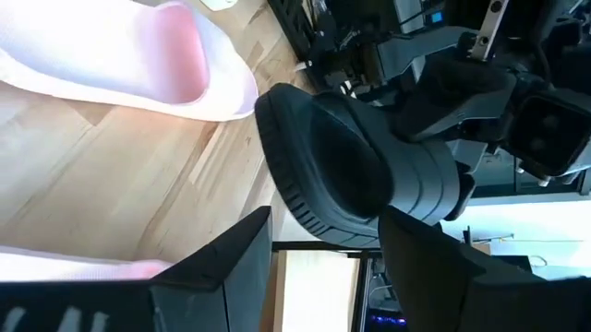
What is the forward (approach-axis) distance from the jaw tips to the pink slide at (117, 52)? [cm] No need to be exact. The pink slide at (117, 52): 16 cm.
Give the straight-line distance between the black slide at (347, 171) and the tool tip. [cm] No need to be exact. Around 4 cm, I'd say.
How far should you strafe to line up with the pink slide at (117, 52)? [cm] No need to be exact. Maybe 16 cm to the left.
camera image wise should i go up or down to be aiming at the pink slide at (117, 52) Move up in the image.
